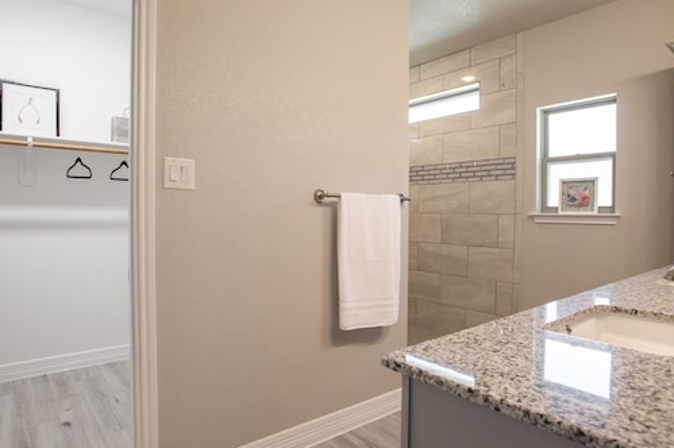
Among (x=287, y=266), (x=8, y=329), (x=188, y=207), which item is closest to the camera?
(x=188, y=207)

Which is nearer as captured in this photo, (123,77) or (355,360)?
(355,360)

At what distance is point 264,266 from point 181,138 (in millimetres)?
615

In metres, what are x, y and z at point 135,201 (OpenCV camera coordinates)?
(-0.70, -0.08, 1.37)

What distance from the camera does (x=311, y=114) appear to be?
183 cm

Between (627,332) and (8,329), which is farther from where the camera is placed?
(8,329)

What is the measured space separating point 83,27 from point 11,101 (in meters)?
0.71

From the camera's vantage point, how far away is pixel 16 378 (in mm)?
2508

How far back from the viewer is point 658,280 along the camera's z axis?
63.3 inches

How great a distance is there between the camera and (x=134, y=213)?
1.38 meters

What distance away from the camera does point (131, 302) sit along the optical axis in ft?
4.55

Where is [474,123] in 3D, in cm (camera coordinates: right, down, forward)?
(113, -83, 328)

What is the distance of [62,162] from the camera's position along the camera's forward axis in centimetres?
263

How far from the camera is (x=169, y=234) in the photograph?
4.76ft

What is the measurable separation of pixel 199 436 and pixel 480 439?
1.29 metres

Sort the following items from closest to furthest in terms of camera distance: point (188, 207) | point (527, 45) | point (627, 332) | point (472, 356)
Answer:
1. point (472, 356)
2. point (627, 332)
3. point (188, 207)
4. point (527, 45)

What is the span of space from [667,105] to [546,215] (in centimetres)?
93

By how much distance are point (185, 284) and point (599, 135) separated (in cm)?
283

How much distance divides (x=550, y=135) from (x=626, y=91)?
1.77 feet

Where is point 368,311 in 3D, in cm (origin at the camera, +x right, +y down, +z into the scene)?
(15, 43, 197)

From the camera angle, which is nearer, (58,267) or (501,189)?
(58,267)

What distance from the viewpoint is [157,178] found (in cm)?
142

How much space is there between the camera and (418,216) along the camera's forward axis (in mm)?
3724
